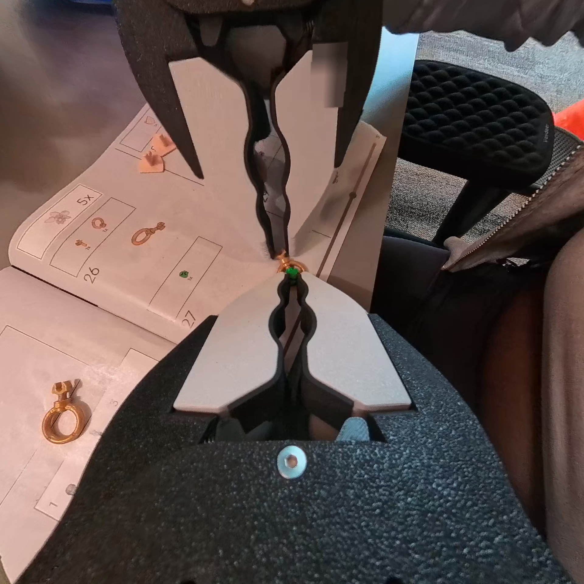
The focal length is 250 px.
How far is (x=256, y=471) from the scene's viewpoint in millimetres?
48

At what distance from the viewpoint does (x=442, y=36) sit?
1291mm

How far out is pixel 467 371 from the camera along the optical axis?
0.192 metres

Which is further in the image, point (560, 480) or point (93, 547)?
point (560, 480)

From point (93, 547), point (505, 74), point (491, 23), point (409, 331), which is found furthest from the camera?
point (505, 74)

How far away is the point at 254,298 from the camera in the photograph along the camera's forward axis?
0.344ft

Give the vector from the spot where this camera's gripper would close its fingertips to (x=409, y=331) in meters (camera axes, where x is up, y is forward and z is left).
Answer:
(-0.050, 0.112, -0.123)

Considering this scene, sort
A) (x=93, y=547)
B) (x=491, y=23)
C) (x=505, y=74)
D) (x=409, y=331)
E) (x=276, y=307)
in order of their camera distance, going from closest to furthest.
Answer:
(x=93, y=547)
(x=276, y=307)
(x=491, y=23)
(x=409, y=331)
(x=505, y=74)

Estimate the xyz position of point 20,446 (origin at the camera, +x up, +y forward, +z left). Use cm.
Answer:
(-7.6, 12.1, 13.4)

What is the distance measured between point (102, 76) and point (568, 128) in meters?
1.422

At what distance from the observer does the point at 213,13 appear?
0.082 m

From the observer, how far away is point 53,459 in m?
0.120

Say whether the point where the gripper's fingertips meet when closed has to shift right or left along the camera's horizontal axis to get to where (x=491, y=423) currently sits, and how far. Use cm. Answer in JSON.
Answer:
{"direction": "right", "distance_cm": 13.1}

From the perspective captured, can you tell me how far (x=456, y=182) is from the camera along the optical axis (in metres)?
1.038

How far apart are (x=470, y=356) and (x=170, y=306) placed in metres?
0.224

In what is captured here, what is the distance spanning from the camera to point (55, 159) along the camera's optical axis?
0.551ft

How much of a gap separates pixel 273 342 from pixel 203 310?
0.248 feet

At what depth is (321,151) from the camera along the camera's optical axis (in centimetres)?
11.1

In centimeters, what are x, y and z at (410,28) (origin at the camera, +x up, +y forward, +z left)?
(17.9, 16.7, -8.0)

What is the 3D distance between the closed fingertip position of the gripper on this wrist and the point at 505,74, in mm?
1852

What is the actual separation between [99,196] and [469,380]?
294 mm

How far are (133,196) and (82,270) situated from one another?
0.185 ft

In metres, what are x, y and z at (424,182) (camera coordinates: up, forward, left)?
(0.461, 1.027, -0.555)

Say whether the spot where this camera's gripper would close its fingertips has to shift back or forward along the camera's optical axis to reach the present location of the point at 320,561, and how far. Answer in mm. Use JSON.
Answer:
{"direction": "back", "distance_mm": 106}

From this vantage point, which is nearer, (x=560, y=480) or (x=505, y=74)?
(x=560, y=480)

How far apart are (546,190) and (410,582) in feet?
0.659

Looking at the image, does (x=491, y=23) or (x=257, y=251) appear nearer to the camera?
(x=257, y=251)
